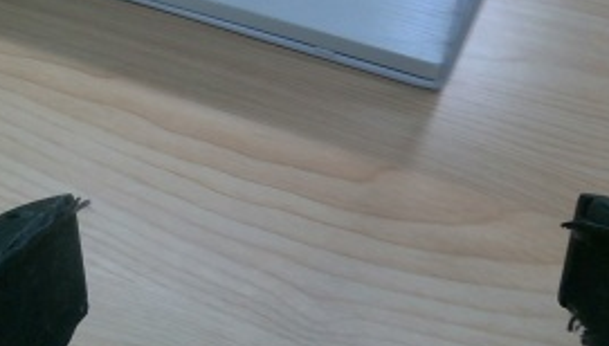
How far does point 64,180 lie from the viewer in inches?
7.63

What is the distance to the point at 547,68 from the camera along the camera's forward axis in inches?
10.05

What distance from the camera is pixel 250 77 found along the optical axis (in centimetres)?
23.6

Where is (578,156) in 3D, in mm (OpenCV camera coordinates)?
(121, -7, 222)

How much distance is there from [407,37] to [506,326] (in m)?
0.141

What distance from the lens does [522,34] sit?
0.269 meters

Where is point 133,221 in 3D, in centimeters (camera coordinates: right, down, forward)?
(-6.6, 1.9, 18.6)

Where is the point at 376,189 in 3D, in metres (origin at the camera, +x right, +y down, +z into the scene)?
(0.029, 0.007, 0.203)

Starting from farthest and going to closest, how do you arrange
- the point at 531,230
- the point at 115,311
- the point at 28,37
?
the point at 28,37 → the point at 531,230 → the point at 115,311

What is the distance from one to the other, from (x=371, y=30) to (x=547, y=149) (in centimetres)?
9.8

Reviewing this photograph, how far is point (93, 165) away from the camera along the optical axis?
19.9 cm

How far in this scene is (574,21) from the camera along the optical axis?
0.921ft

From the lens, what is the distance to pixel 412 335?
16.9 cm

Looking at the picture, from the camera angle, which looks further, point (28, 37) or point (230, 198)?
point (28, 37)

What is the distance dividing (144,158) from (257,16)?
0.096 metres

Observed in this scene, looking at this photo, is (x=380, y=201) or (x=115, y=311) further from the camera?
(x=380, y=201)

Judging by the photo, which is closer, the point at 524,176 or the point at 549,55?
the point at 524,176

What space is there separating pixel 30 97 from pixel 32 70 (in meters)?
0.018

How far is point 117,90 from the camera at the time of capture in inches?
8.83

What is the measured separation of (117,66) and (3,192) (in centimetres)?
8.1

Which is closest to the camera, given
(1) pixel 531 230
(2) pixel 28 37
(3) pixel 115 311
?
(3) pixel 115 311

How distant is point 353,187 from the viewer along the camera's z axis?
7.98 inches

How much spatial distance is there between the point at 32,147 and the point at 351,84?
146 mm
